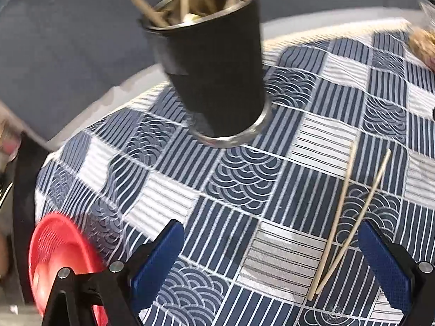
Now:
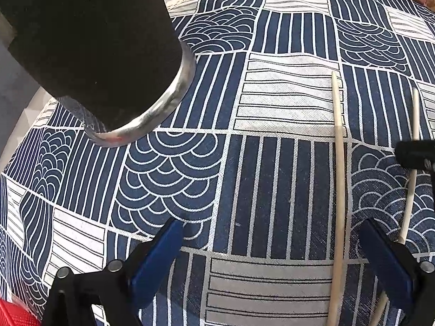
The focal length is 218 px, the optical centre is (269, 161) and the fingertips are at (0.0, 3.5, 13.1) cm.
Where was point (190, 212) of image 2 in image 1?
[256, 195]
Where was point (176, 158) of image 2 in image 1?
[253, 165]
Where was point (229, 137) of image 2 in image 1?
[286, 161]
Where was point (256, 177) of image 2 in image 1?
[295, 186]
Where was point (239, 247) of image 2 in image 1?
[278, 219]
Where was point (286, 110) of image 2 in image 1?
[319, 155]
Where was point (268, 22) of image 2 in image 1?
[321, 90]
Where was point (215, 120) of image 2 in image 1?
[279, 150]
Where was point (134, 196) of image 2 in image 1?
[223, 179]
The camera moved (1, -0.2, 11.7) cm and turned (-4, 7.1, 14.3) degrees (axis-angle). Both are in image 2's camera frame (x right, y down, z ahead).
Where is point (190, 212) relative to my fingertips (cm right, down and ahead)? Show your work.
In image 1: (256, 195)
Lens distortion: too large to triangulate
Estimated depth ≈ 11.8 cm
Right of the camera ≈ -4.6 cm
Down from the camera ≈ 3.0 cm
Offset = (right, down, depth) − fingertips = (-4.6, 3.0, 11.8) − (0.0, 3.5, 13.1) = (-4.6, -0.5, -1.3) cm
Between the fingers? maybe
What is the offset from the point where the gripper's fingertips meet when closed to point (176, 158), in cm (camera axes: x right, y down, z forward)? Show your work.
In image 1: (253, 165)
Lens distortion: too large to triangulate
Estimated depth ≈ 13.0 cm
Right of the camera ≈ -5.9 cm
Down from the camera ≈ -0.2 cm
Offset = (right, down, depth) − fingertips = (-5.9, -0.2, 13.0) − (0.0, 3.5, 13.1) = (-5.9, -3.7, -0.1) cm
Between the fingers? no
